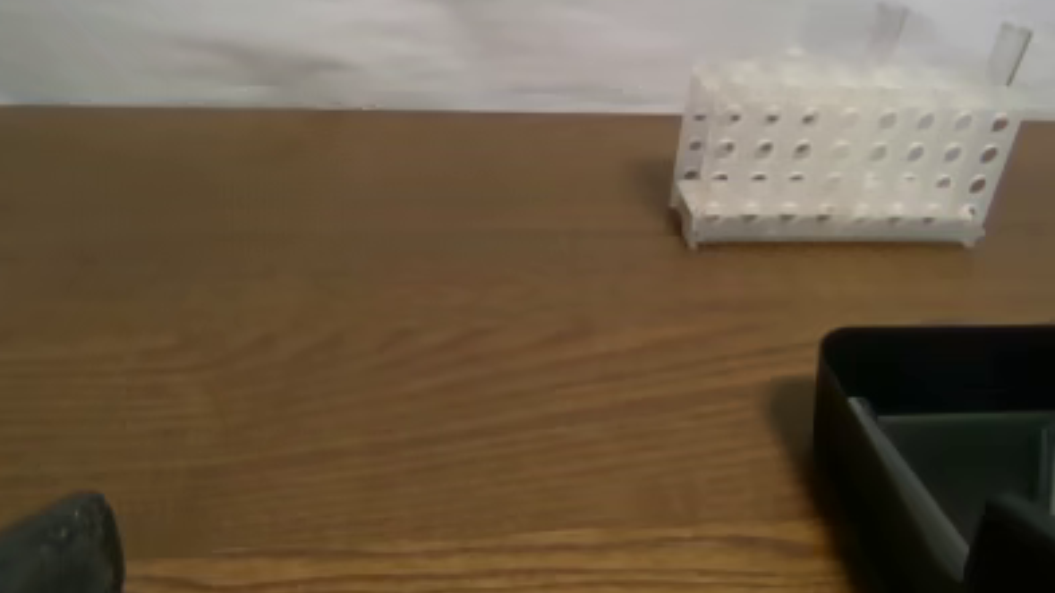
Q: Would you need to add to the white perforated plastic rack at (838, 154)'s x-coordinate to reach the centre's x?
A: no
Q: Is the horizontal gap from the white perforated plastic rack at (838, 154) to the left edge bigger than half the image width?
A: yes
